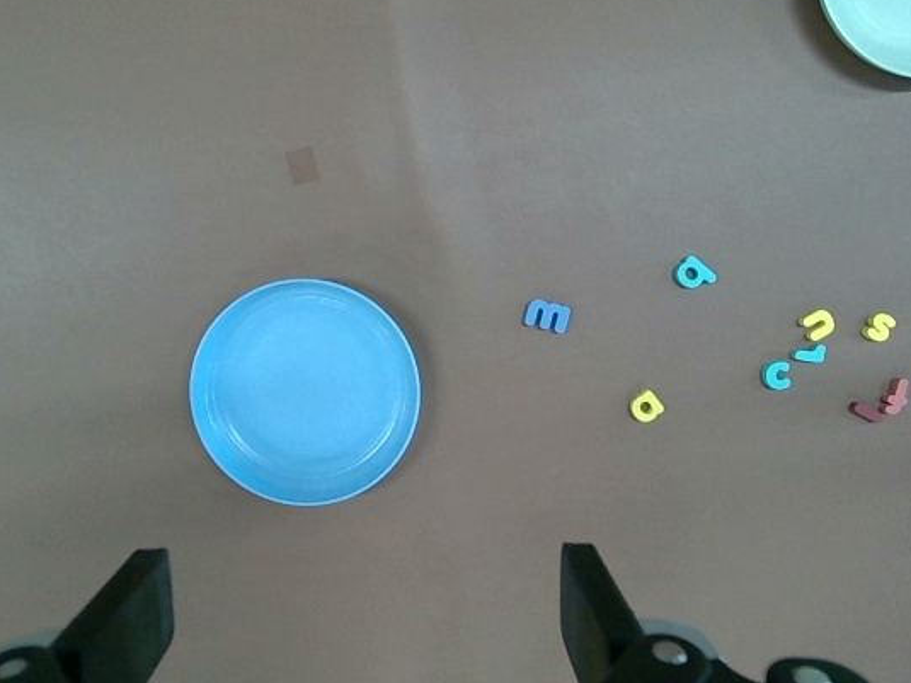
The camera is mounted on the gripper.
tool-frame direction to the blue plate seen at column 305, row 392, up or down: down
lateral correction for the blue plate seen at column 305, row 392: left
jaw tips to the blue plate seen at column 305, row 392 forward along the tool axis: 41.7 cm
